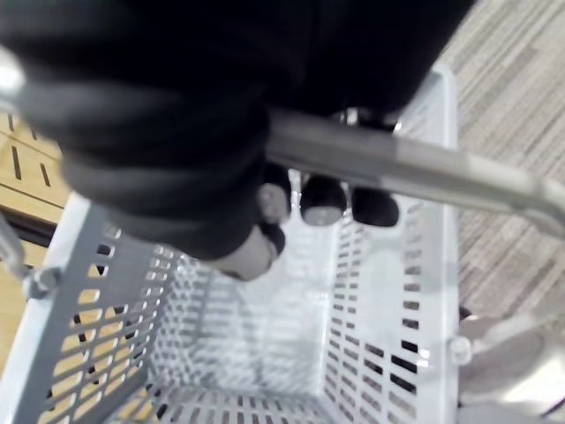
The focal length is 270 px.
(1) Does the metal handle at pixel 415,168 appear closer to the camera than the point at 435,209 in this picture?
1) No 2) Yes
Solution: 2
